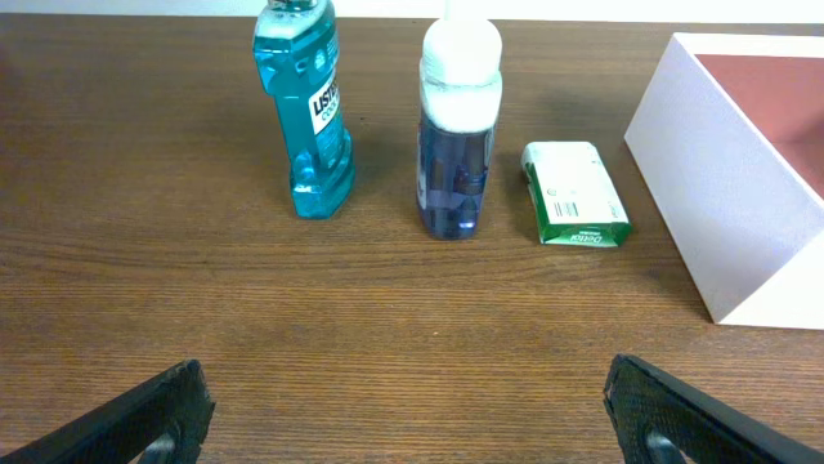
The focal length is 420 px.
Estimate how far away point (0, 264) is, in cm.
27.1
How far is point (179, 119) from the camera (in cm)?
38.7
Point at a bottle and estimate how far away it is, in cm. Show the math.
Location: (461, 83)
Edge pixels: (421, 119), (496, 121)
Apparent size = sqrt((496 - 421)^2 + (121 - 119)^2) = 75 px
Physical size: about 4.1 cm
Distance = focal length * physical size / apparent size = 420 * 4.1 / 75 = 23.0 cm
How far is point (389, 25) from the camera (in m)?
0.532
